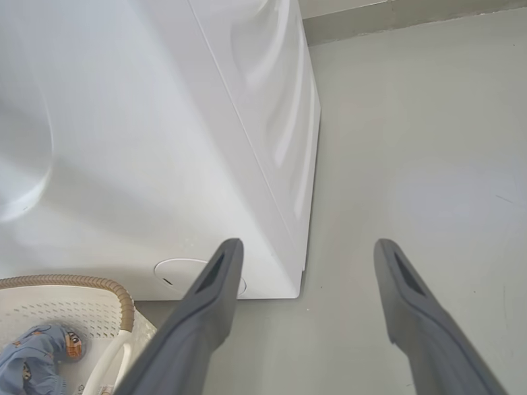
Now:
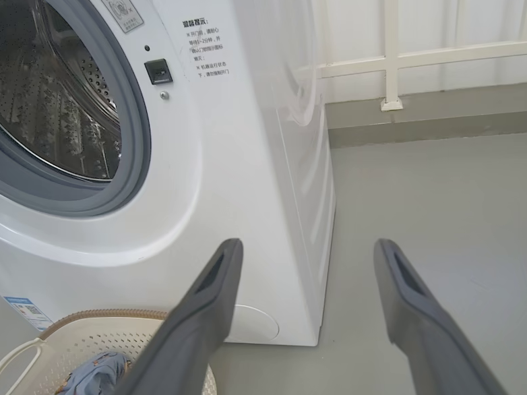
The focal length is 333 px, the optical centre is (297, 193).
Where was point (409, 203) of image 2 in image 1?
[412, 103]
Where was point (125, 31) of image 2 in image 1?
out of view
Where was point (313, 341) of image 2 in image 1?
[293, 293]
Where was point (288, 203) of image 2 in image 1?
[210, 102]
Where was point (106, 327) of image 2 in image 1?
[28, 299]
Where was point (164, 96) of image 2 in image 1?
out of view
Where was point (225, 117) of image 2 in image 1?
out of view
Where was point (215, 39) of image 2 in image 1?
out of view
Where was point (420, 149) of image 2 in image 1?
[425, 34]
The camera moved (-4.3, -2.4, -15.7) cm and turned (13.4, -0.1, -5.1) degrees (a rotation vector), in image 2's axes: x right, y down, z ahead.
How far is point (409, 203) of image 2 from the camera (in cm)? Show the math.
In image 1: (412, 103)
Lens distortion: small
With the camera's turn undone = (412, 103) rotated by (-13.4, 0.1, 5.1) degrees = (413, 193)
Parallax in y = 193 - 203 = -10 px
Pixels from centre = 193 - 193 = 0 px
Depth = (focal length × move down - pixels from centre × move ahead) / parallax = (333 × (-2.4) - 0 × (-15.7)) / (-10) = (-799.2 - 0) / (-10) = -799.2 / (-10) = 79.9 cm
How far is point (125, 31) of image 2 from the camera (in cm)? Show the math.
In image 1: out of view, so can't triangulate
Depth by eye ≈ 29.9 cm
